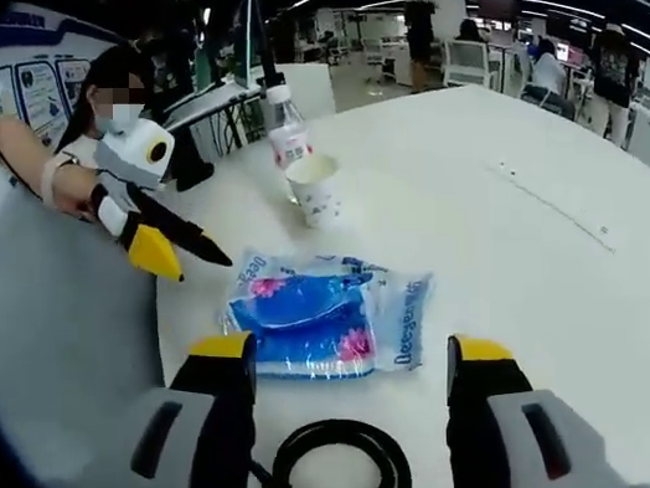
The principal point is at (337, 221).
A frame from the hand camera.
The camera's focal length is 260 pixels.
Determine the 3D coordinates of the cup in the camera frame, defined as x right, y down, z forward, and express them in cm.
-3.7, -1.5, 32.7
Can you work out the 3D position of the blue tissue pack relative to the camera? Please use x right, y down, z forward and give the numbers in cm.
-1.5, 7.9, 21.1
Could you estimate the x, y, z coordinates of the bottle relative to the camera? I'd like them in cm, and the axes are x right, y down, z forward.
-7.9, -11.9, 33.1
